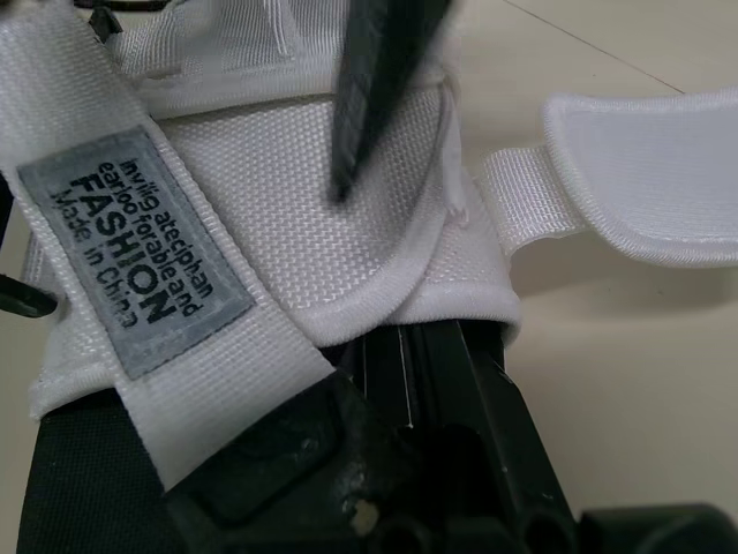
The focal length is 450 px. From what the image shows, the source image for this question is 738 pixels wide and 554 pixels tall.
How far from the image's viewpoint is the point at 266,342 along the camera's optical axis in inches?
2.44

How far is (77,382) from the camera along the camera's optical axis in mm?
65

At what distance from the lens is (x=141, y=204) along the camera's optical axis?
6.6 cm

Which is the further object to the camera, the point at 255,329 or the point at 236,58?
the point at 236,58

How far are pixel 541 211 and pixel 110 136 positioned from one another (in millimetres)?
91

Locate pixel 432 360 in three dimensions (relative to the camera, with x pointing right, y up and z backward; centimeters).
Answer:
(0.9, -1.1, -6.3)

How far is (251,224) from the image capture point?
75 mm

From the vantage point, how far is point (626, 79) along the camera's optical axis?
0.702ft

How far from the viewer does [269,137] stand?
0.087 metres

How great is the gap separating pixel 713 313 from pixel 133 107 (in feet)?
0.470

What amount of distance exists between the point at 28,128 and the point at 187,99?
28 mm

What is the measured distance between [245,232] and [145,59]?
51 millimetres

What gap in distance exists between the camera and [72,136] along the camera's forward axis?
71 millimetres

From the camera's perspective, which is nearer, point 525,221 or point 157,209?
point 157,209

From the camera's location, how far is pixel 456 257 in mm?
75

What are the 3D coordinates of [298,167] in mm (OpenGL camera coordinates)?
(-13, 20, -83)

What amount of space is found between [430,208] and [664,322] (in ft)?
0.264

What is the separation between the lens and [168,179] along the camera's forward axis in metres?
0.070

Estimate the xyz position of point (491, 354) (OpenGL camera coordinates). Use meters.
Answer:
(0.018, -0.011, -0.068)

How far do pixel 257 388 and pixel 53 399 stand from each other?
0.033 m
